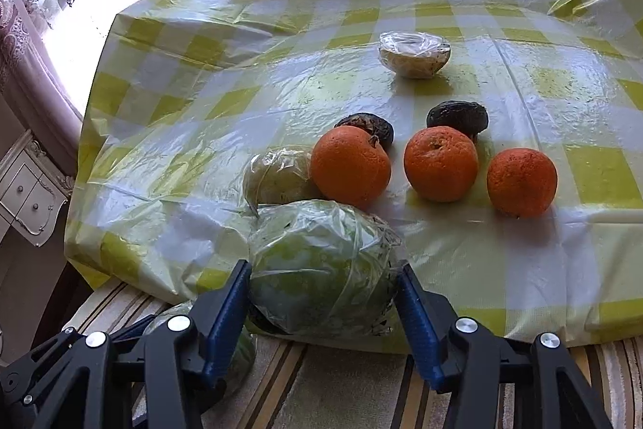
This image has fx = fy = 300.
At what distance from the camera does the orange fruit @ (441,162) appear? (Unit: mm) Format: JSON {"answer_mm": 138}
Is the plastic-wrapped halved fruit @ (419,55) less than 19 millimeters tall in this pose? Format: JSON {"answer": false}
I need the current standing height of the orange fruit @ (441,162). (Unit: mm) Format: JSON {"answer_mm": 33}
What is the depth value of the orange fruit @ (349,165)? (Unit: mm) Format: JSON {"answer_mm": 147}
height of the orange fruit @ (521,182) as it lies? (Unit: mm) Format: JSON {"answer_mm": 35}
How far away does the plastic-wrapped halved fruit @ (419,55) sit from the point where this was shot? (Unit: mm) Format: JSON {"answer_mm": 213}
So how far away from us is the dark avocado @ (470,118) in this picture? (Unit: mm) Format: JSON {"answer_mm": 156}
